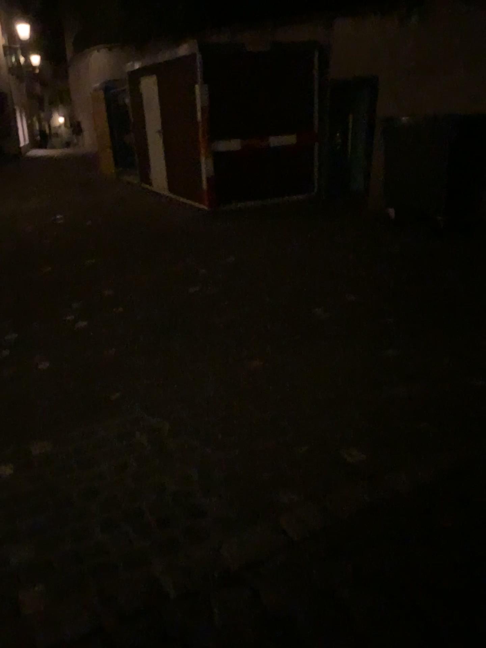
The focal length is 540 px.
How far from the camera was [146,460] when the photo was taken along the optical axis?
252cm

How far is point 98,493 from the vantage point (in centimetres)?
230

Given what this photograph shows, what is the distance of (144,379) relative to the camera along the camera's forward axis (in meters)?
3.34

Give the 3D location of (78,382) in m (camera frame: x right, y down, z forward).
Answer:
(-1.01, 0.40, 3.36)

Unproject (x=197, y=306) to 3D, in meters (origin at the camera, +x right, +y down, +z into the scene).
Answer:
(-0.38, -0.09, 4.63)

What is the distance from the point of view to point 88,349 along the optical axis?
3.87 metres

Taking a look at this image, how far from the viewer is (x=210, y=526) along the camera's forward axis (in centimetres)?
209

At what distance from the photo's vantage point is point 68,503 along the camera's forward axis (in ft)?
7.36

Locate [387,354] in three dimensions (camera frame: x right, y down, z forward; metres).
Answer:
(0.93, 0.24, 3.48)

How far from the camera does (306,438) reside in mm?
2646

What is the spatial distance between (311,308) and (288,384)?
1314 millimetres

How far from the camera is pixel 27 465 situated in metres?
2.50

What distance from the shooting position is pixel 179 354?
368 centimetres

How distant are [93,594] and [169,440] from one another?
936 millimetres

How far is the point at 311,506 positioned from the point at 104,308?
3.09 metres
